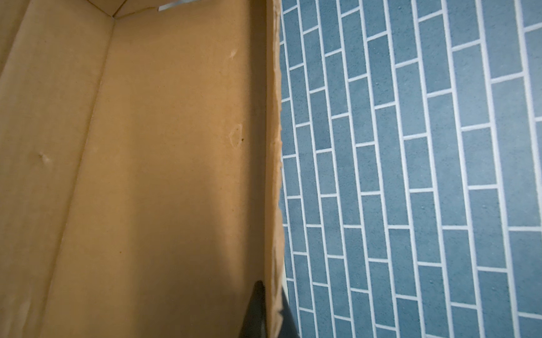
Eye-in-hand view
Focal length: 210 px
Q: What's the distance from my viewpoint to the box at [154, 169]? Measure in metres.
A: 0.156m.
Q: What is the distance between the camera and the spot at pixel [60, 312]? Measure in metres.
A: 0.153m.
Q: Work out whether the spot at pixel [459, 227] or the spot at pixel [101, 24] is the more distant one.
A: The spot at pixel [459, 227].
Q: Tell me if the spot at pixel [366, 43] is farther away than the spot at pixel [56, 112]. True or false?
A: True.
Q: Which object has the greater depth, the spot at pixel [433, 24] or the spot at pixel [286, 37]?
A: The spot at pixel [286, 37].
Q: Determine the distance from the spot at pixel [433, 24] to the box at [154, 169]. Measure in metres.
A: 0.489m.
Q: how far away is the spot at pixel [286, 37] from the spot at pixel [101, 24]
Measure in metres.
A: 0.397m.
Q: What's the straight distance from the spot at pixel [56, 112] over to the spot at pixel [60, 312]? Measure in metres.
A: 0.146m.
